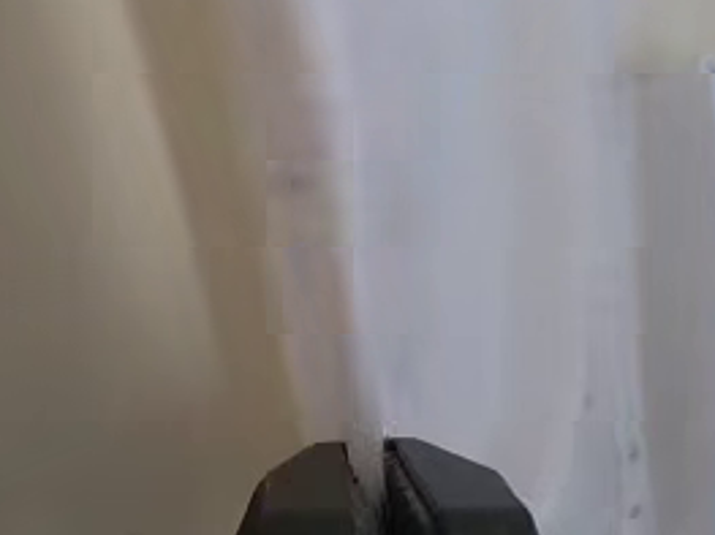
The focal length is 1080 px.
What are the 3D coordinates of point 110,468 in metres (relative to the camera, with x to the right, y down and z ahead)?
(-0.025, 0.021, 0.107)

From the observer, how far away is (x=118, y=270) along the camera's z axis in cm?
11.3

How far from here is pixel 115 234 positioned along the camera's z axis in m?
0.113

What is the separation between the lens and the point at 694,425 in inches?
7.26

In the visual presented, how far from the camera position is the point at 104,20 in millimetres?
119

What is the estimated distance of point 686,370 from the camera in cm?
18.6

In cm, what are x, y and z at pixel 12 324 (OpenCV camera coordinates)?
(-3.4, 0.6, 10.4)

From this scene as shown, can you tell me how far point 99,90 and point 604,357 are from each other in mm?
100

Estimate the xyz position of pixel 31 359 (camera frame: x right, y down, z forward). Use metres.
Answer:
(-0.032, 0.009, 0.104)

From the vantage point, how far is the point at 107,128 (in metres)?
0.116

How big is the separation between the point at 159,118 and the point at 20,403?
36 mm

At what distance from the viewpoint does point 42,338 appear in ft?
0.346

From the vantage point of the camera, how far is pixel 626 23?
0.698 ft

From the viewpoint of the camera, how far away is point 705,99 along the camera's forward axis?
19.3cm
